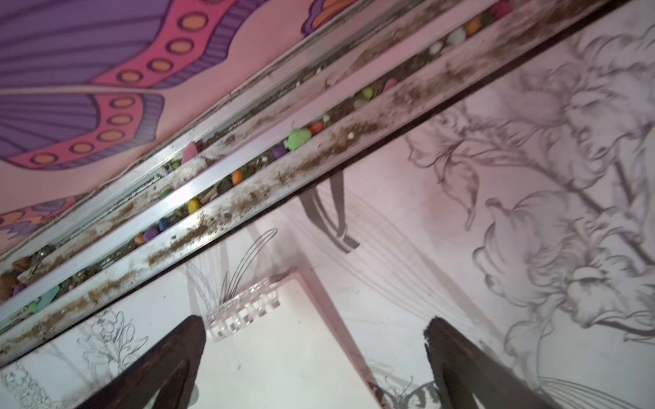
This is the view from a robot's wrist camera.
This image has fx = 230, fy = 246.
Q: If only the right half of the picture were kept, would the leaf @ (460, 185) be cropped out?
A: No.
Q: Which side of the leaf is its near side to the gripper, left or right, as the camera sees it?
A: Left.
